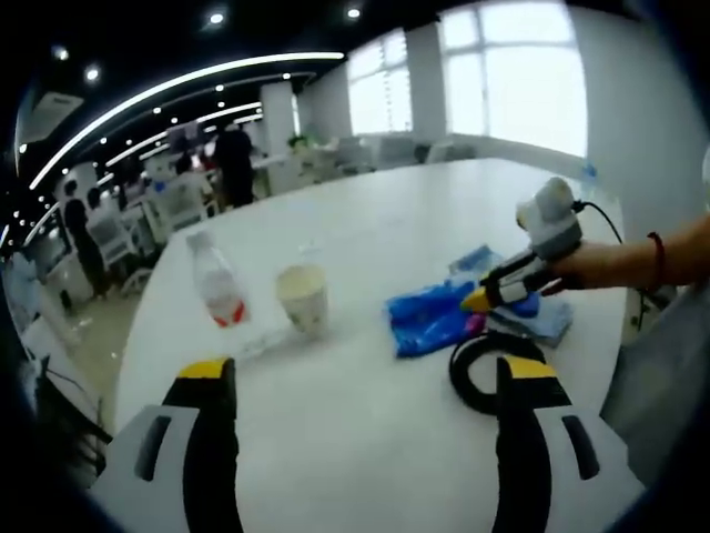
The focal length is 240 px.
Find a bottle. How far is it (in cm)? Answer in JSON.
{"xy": [213, 272], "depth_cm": 20.6}
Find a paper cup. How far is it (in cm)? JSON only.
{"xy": [302, 282], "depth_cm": 28.9}
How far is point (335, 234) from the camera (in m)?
0.556
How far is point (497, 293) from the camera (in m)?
0.247
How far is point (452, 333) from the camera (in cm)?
26.5
